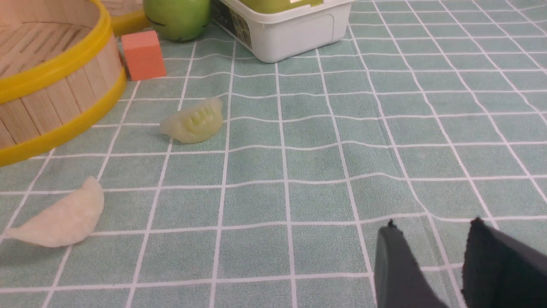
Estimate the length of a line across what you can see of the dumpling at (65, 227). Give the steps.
True span ≈ 3.1 cm
Endpoints: (51, 205), (75, 243)
Span in pixels = sqrt((75 - 51)^2 + (243 - 205)^2) = 45 px
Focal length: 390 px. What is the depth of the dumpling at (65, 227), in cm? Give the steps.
Distance from the camera = focal length * true span / span in pixels = 390 * 3.1 / 45 = 26.9 cm
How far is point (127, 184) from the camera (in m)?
0.30
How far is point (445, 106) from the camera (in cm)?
36.6
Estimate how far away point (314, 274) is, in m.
0.24
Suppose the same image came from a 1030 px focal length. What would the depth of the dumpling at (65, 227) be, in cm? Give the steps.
Distance from the camera = focal length * true span / span in pixels = 1030 * 3.1 / 45 = 71.0 cm
